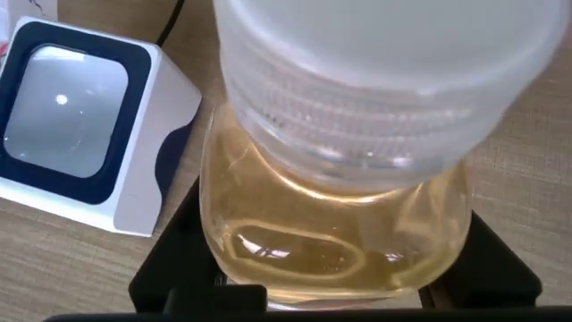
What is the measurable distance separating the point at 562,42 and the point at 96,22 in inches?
14.61

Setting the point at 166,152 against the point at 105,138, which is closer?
the point at 105,138

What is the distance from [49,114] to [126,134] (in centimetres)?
4.1

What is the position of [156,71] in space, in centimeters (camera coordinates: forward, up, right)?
(16.4, 4.9, -7.2)

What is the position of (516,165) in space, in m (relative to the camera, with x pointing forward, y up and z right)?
(0.197, -0.005, 0.158)

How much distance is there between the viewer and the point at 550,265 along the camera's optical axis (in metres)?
0.18

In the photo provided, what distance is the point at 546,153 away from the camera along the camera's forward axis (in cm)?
19.8

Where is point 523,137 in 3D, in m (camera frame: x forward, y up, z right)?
(0.202, 0.015, 0.167)

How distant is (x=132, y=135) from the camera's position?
15.8cm

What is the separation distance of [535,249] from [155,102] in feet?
0.82

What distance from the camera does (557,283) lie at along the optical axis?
0.17 meters

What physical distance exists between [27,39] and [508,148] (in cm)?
31.0

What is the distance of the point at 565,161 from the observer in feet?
0.64

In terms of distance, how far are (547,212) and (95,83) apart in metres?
0.28

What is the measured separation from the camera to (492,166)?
197 millimetres

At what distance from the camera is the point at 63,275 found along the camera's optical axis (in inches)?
7.40

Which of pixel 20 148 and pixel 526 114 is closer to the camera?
pixel 20 148

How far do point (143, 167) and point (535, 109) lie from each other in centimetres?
26.8

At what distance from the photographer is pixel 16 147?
0.501 ft

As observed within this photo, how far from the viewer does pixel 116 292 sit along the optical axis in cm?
18.4

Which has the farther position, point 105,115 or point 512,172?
point 512,172
